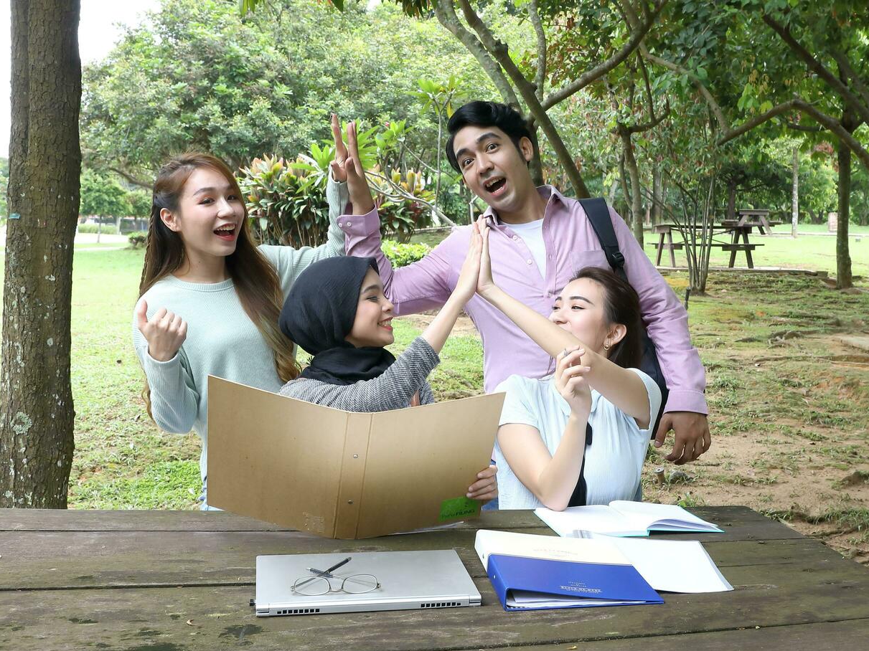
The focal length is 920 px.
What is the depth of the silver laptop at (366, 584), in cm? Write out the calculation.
Opposite edges: (255, 586), (472, 579)
Physical span ~ 34.9 cm
Span in pixels = sqrt((472 - 255)**2 + (586 - 579)**2) = 217 px
Depth = focal length * physical span / span in pixels = 920 * 34.9 / 217 = 148.0 cm
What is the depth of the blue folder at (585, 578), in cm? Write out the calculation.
Opposite edges: (491, 583), (660, 595)
Physical span ~ 27.6 cm
Span in pixels = sqrt((660 - 491)**2 + (595 - 583)**2) = 169 px
Depth = focal length * physical span / span in pixels = 920 * 27.6 / 169 = 150.2 cm
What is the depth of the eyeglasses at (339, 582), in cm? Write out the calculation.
Opposite edges: (289, 588), (380, 584)
Physical span ~ 14.5 cm
Span in pixels = sqrt((380 - 289)**2 + (588 - 584)**2) = 91 px
Depth = focal length * physical span / span in pixels = 920 * 14.5 / 91 = 146.6 cm
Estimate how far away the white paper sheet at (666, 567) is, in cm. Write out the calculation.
Opposite edges: (583, 533), (732, 588)
Physical span ~ 28.8 cm
Span in pixels = sqrt((732 - 583)**2 + (588 - 533)**2) = 159 px
Depth = focal length * physical span / span in pixels = 920 * 28.8 / 159 = 166.6 cm
